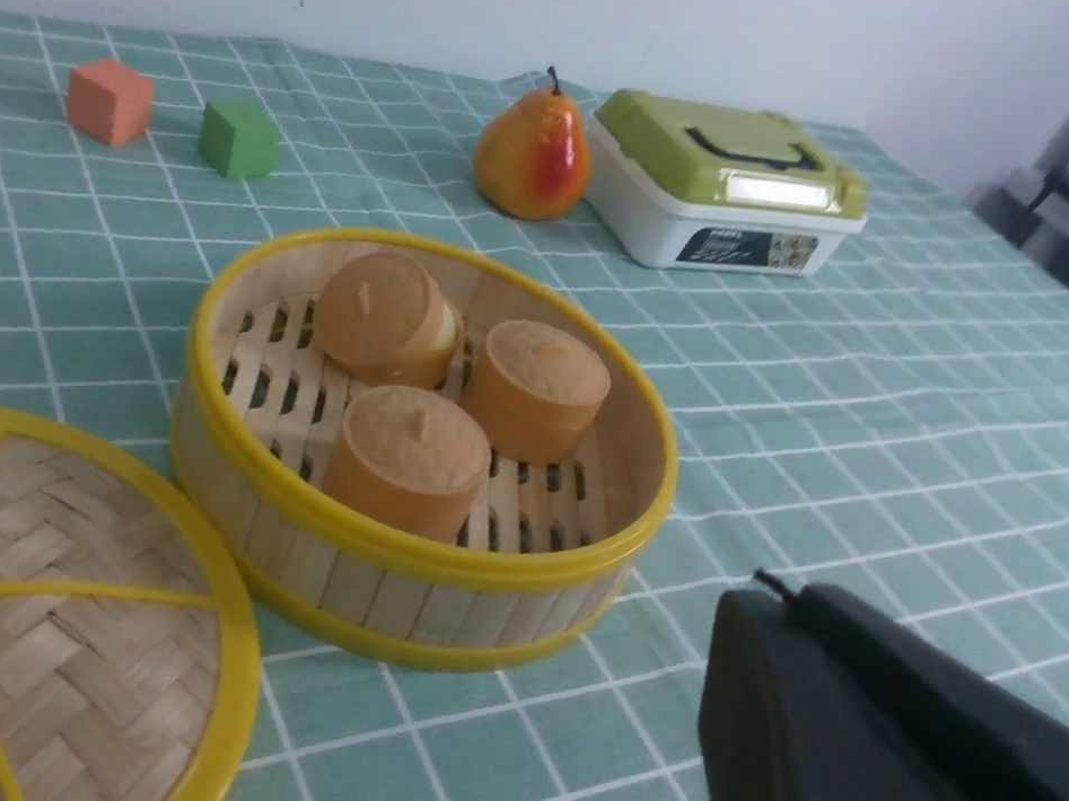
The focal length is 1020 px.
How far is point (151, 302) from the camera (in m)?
0.515
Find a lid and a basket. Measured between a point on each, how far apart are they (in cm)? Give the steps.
Lid: pixel (726, 156), depth ~ 71.1 cm
Basket: pixel (471, 605), depth ~ 36.9 cm
Offset across the image ~ 32.2 cm
Depth offset = 71.1 - 36.9 = 34.2 cm
Straight-line distance = sqrt(offset across the image**2 + depth offset**2) = sqrt(32.2**2 + 34.2**2) = 47.0 cm
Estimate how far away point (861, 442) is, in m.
0.649
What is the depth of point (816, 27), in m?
1.033
